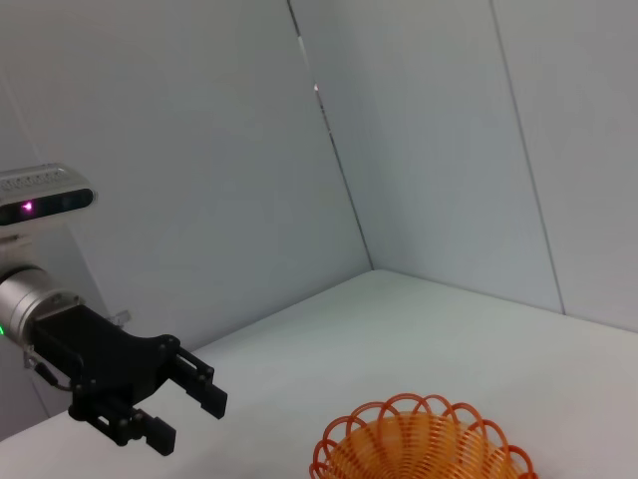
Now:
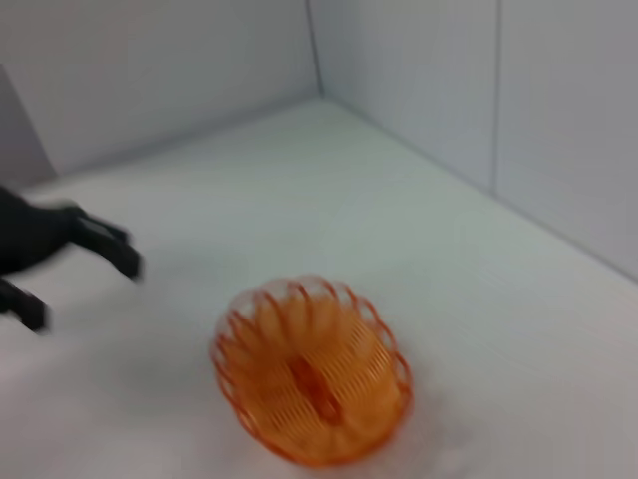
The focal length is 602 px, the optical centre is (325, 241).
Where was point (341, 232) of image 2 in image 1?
[418, 366]
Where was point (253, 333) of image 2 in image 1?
[347, 458]
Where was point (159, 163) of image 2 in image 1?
[229, 346]
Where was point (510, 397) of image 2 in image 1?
out of view
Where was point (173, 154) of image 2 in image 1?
[242, 337]
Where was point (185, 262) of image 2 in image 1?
[266, 419]
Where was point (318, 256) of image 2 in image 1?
[399, 390]
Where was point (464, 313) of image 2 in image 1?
[566, 411]
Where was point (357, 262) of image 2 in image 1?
[441, 388]
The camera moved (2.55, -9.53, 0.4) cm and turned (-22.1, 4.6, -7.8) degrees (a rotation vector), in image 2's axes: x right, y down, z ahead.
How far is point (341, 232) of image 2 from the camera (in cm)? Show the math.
Match in image 1: (418, 366)
Lens distortion: small
Corrected for the turn = (418, 366) rotated by (22.1, -4.6, 7.8) degrees = (366, 139)
Shift in y = 139 − 232 = -93 px
Pixels from centre = 139 − 241 = -102 px
Depth = (focal length × move down − pixels from centre × move ahead) / shift = (602 × (-9.53) − (-102) × 0.4) / (-93) = (-5737.06 − (-40.8)) / (-93) = -5696.26 / (-93) = 61.3 cm
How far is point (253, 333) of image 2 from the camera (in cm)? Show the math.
Match in image 1: (347, 458)
Lens distortion: small
Corrected for the turn = (347, 458) rotated by (22.1, -4.6, 7.8) degrees = (286, 215)
Shift in y = 215 − 333 = -118 px
Pixels from centre = 215 − 241 = -26 px
Depth = (focal length × move down − pixels from centre × move ahead) / shift = (602 × (-9.53) − (-26) × 0.4) / (-118) = (-5737.06 − (-10.4)) / (-118) = -5726.66 / (-118) = 48.5 cm
